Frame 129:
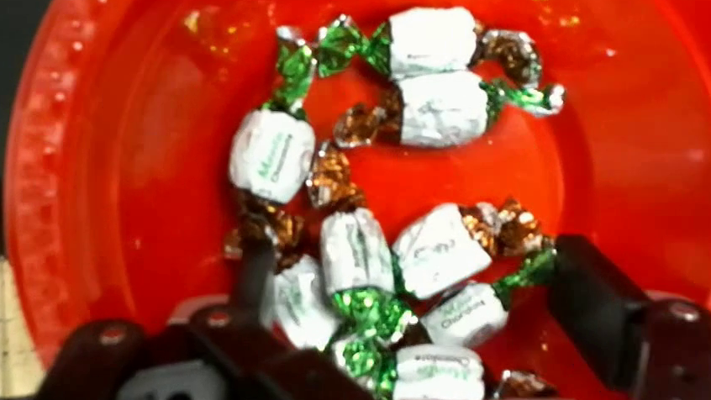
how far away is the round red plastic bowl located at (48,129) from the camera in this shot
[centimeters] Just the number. 11.7
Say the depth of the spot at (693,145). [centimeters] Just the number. 15.9
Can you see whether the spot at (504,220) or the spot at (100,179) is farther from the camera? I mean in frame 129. spot at (504,220)
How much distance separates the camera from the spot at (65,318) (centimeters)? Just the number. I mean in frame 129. 12.0
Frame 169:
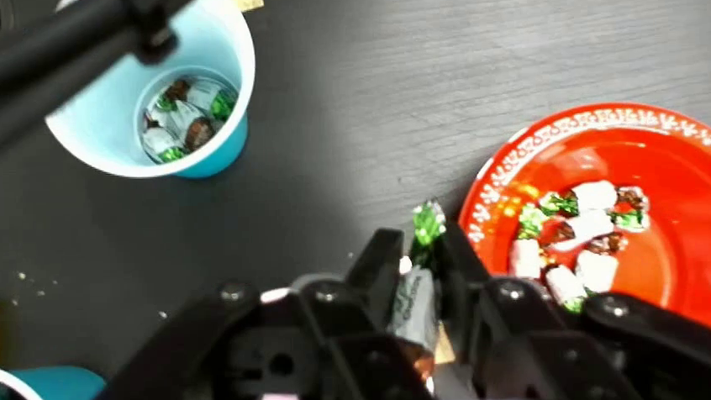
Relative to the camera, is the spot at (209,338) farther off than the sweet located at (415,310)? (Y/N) N.
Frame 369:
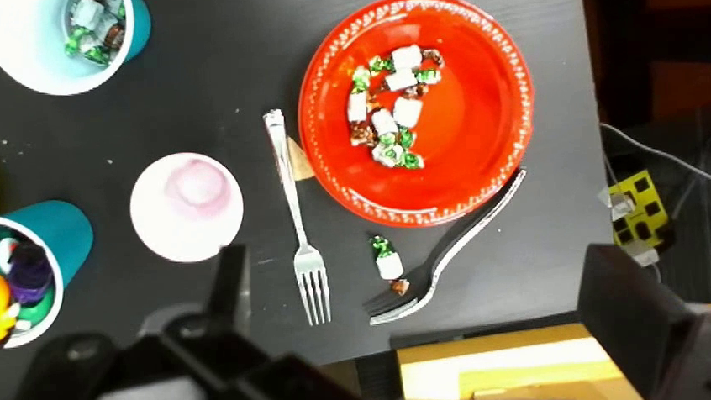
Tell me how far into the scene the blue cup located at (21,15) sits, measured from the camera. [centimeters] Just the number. 40.1
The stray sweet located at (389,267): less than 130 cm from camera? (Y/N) Y.
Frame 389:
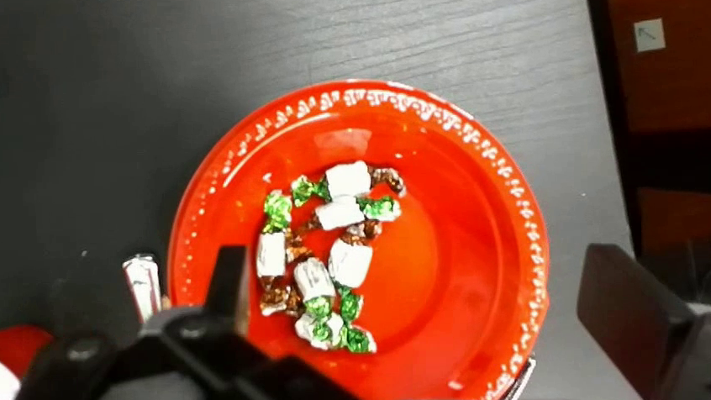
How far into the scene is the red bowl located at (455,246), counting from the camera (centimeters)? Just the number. 33.3
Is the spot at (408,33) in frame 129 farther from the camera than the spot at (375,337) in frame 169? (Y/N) Y.
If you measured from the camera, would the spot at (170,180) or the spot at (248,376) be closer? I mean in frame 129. spot at (248,376)
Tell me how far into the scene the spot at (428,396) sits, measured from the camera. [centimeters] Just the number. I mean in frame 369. 56.8
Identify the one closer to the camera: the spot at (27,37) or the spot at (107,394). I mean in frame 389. spot at (107,394)
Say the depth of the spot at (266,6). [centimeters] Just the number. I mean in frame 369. 49.3
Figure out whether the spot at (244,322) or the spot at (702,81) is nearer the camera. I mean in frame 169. spot at (244,322)
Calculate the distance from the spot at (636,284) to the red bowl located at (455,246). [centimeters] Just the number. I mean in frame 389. 19.2
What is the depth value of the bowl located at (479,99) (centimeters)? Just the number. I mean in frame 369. 50.9
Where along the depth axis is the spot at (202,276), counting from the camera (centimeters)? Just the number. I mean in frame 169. 36.5
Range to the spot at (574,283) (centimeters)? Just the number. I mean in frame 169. 36.0
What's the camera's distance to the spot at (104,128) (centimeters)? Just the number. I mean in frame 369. 50.4
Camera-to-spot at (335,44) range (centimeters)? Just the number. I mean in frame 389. 32.9
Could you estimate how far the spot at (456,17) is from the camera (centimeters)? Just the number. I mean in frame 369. 46.2
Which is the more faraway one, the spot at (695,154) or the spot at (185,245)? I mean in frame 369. spot at (695,154)
